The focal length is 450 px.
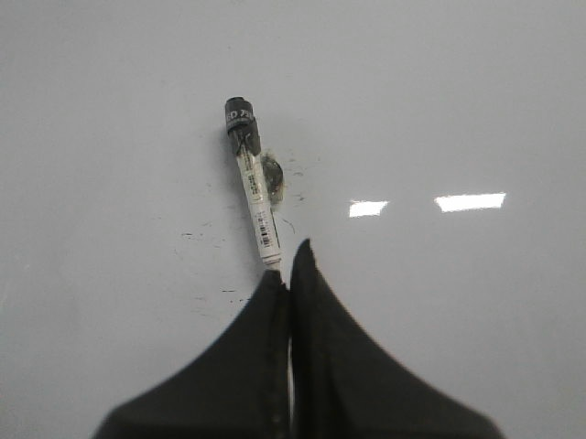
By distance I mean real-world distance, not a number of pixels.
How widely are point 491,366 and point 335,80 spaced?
231 mm

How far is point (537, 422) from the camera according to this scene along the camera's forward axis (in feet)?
1.00

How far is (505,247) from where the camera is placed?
1.042 ft

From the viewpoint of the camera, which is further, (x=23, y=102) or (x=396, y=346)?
(x=23, y=102)

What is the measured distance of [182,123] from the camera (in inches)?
13.46

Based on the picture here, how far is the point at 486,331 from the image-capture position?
313 mm

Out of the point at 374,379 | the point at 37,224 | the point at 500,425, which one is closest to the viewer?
the point at 374,379

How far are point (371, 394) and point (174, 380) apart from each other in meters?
0.03

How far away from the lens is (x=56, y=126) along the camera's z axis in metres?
0.34

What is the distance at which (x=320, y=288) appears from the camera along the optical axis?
0.11m

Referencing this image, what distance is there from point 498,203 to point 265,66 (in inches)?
7.83

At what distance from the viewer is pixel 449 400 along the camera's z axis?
0.204 feet

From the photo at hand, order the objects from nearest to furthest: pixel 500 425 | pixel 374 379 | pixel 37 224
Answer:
pixel 374 379 → pixel 500 425 → pixel 37 224

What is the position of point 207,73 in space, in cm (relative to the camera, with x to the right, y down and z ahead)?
(-6.6, -9.6, 34.6)

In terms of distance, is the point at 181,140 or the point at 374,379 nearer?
the point at 374,379

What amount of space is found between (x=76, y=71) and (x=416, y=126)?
0.26 m

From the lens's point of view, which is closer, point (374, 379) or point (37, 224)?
point (374, 379)

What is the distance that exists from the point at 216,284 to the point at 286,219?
0.229ft

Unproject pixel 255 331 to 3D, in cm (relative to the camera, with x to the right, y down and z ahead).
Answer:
(-0.7, 2.5, 8.6)

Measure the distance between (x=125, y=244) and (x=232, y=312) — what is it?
0.09 meters

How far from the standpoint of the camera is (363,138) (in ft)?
1.09

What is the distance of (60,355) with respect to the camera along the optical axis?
0.33 m

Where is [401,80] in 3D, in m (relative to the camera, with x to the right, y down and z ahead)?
(0.080, -0.089, 0.336)
